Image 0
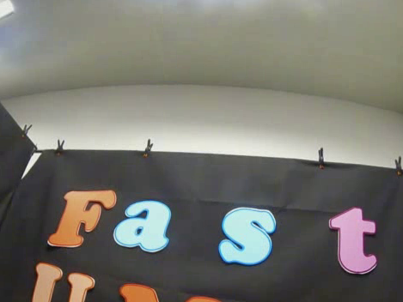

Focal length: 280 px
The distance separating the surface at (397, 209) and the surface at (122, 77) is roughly 2.89 m.
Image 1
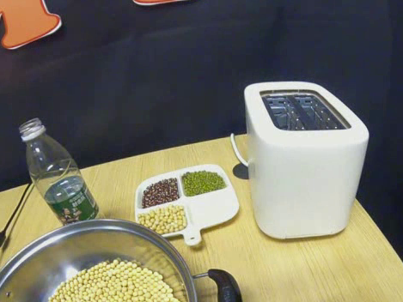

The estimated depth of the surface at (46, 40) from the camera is 0.51 m.
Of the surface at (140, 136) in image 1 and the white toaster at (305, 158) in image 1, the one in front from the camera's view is the white toaster at (305, 158) in image 1.
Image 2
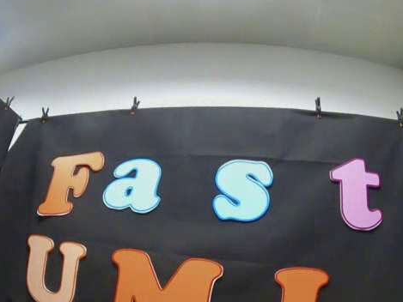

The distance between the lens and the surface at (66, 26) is 2.38 m.
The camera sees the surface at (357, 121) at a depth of 0.92 m.
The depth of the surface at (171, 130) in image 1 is 0.68 m.
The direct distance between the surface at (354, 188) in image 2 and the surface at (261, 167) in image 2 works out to 0.31 m.
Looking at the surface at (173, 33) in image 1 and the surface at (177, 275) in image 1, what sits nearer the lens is the surface at (177, 275) in image 1.
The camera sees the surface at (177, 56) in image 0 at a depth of 2.58 m.
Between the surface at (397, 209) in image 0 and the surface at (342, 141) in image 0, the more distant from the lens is the surface at (342, 141) in image 0.
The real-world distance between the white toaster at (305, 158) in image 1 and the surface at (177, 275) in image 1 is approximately 0.18 m.
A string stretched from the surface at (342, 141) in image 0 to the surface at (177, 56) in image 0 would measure 1.77 m.
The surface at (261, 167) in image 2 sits 0.86 m from the camera.
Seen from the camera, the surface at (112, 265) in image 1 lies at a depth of 0.30 m.
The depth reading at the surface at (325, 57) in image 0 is 2.21 m.
